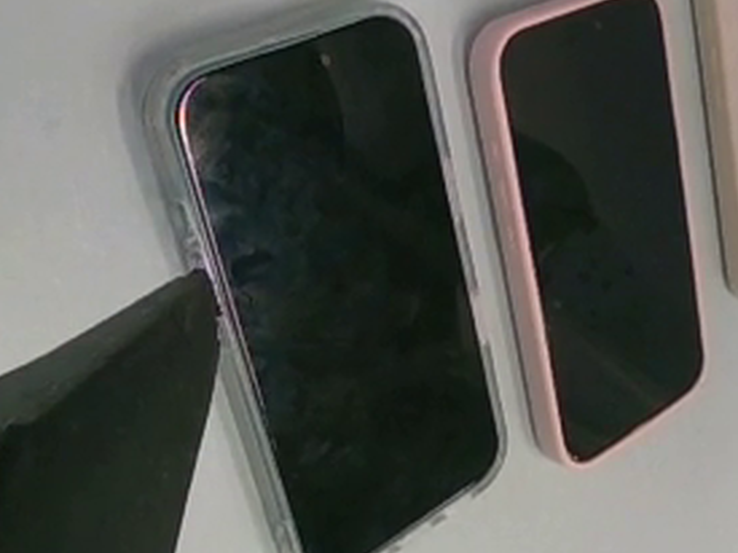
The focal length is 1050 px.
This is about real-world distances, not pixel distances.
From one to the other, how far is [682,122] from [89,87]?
0.205 metres

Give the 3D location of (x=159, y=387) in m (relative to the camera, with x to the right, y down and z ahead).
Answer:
(-0.024, 0.013, 0.130)

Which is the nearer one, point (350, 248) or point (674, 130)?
point (350, 248)

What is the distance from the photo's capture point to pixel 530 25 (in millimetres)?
293

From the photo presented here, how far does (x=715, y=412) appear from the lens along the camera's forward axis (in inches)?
15.69

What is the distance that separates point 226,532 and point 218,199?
9.1cm

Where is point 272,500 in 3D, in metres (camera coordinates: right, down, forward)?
(-0.024, 0.058, 0.285)

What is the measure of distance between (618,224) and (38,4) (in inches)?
7.31

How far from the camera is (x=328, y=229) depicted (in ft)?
0.895

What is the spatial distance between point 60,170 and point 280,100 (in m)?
0.052

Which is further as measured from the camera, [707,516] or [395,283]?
[707,516]

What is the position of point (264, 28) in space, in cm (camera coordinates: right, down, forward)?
(-2.5, -6.1, 25.9)

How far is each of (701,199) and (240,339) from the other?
18.9cm

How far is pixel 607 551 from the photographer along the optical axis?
379 millimetres

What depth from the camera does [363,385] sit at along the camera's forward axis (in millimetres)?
291

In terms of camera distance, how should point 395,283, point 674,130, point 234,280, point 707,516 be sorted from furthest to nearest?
point 707,516, point 674,130, point 395,283, point 234,280

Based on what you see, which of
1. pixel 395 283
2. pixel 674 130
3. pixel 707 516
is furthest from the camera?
pixel 707 516

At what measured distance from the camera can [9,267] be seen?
0.790 ft

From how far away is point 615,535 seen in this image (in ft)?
1.246

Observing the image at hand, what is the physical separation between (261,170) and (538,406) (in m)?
0.129

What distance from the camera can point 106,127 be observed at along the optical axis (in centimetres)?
24.5

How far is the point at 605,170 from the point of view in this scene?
1.058 ft
